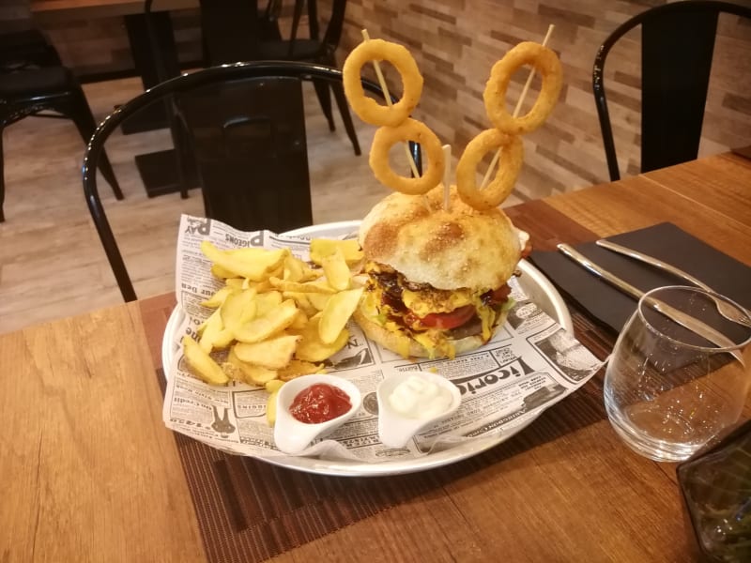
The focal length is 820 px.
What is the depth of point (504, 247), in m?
0.64
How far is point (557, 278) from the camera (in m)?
0.71
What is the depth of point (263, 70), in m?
0.84
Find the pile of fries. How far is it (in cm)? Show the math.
Pixel: (275, 313)
Endpoints: (191, 366), (361, 257)
Apparent size = √((361 - 191)² + (366 - 257)²) = 202 px
Physical size ≈ 15.8 cm
Depth = focal length × physical size / apparent size = 820 × 15.8 / 202 = 64.1 cm
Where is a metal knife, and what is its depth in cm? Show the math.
Pixel: (651, 301)
Endpoints: (558, 245), (742, 357)
Apparent size = √((742 - 558)² + (357 - 245)²) = 215 px
Physical size ≈ 15.2 cm
Depth = focal length × physical size / apparent size = 820 × 15.2 / 215 = 58.0 cm
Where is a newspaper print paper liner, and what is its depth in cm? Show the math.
Pixel: (361, 433)
Endpoints: (166, 373), (587, 377)
Apparent size = √((587 - 166)² + (377 - 373)²) = 421 px
Physical size ≈ 30.6 cm
Depth = focal length × physical size / apparent size = 820 × 30.6 / 421 = 59.6 cm
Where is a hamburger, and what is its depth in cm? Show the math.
Pixel: (436, 273)
Endpoints: (390, 348), (474, 209)
Apparent size = √((474 - 390)² + (348 - 209)²) = 162 px
Physical size ≈ 12.9 cm
Depth = focal length × physical size / apparent size = 820 × 12.9 / 162 = 65.3 cm
